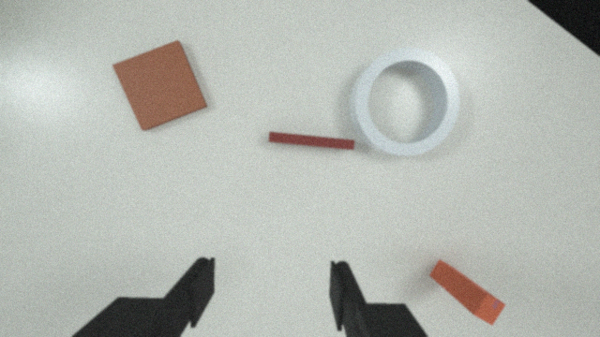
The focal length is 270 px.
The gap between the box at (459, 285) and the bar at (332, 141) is 153 millimetres.
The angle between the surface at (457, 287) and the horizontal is 90 degrees.
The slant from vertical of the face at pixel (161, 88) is 90 degrees.
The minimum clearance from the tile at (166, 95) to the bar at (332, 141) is 64 millimetres.
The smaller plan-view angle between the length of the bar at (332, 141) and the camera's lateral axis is 5 degrees.
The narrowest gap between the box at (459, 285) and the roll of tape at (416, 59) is 120 millimetres.
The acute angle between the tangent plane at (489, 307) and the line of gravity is 90 degrees.
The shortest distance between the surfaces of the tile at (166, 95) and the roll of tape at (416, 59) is 139 millimetres.
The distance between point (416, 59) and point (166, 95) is 233 millimetres.
